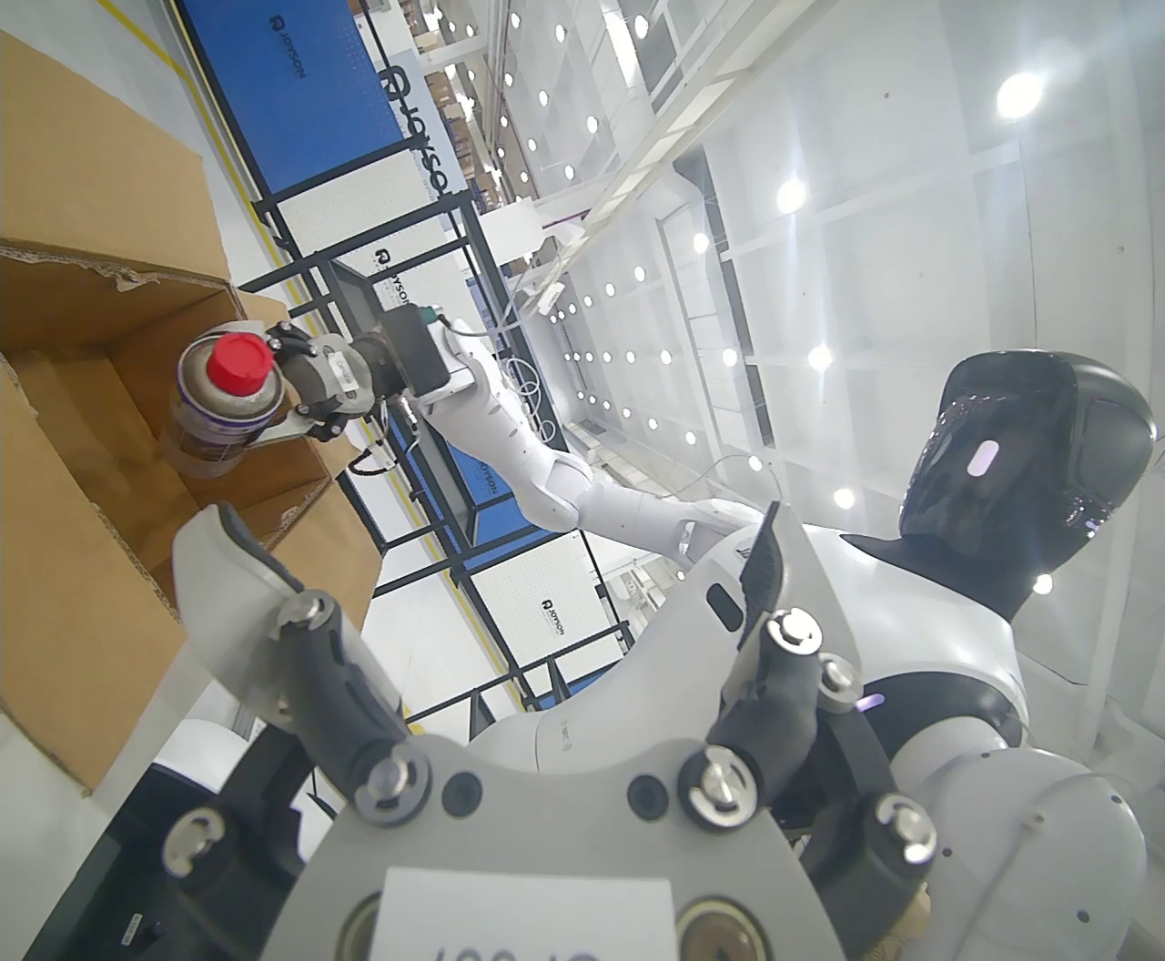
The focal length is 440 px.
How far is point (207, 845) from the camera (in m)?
0.06
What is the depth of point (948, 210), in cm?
385.6
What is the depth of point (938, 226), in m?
3.93
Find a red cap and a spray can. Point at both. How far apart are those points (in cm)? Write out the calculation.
Red cap: at (240, 361), depth: about 28.1 cm
Spray can: at (228, 395), depth: about 28.6 cm
Offset across the image: about 2.4 cm
Depth offset = 28.6 - 28.1 = 0.5 cm
Total distance = sqrt(offset across the image^2 + depth offset^2) = sqrt(2.4^2 + 0.5^2) = 2.5 cm
